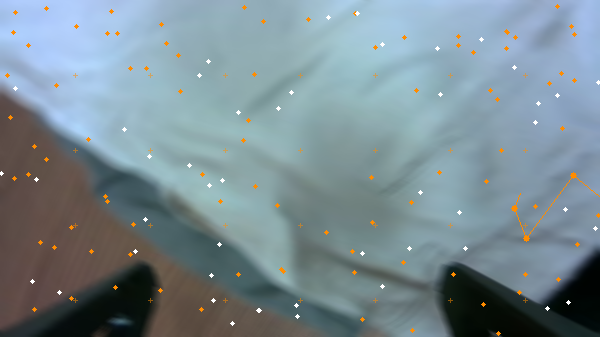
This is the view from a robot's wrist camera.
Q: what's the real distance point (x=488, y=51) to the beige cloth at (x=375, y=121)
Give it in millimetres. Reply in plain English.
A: They're about 63 millimetres apart.
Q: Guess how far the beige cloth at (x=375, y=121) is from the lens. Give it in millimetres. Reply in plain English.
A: It's roughly 162 millimetres from the lens.
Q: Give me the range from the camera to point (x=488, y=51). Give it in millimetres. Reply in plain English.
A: Somewhere near 147 millimetres.
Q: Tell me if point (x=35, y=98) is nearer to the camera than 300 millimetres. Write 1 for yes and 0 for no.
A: 1
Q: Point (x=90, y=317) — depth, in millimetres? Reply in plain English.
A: The camera is 67 millimetres from point (x=90, y=317).
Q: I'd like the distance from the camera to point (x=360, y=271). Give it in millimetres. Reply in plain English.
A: It's about 168 millimetres away.
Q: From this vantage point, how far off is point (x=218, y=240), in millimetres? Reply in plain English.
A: I'd estimate 215 millimetres.
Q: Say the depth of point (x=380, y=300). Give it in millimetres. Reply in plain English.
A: It's 167 millimetres away.
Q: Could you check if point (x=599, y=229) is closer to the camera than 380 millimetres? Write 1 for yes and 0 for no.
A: 1
